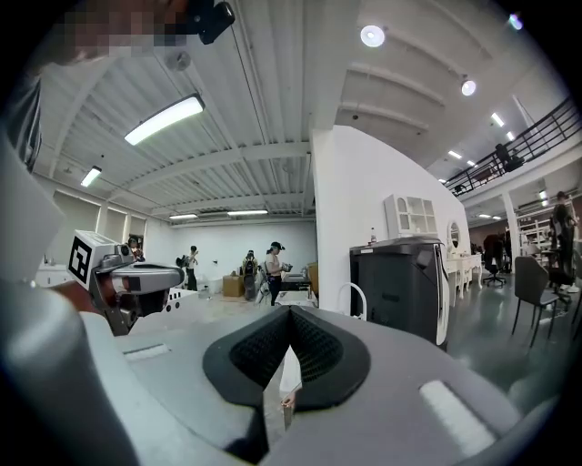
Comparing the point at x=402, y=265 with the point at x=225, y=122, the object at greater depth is the point at x=225, y=122.
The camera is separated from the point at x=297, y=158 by 2.20 m.
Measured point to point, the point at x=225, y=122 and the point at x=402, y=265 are 2.29 m apart.
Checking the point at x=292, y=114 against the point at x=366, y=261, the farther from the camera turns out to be the point at x=292, y=114.
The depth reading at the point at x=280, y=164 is 2.32 m.
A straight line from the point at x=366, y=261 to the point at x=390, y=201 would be 1.66 m long.
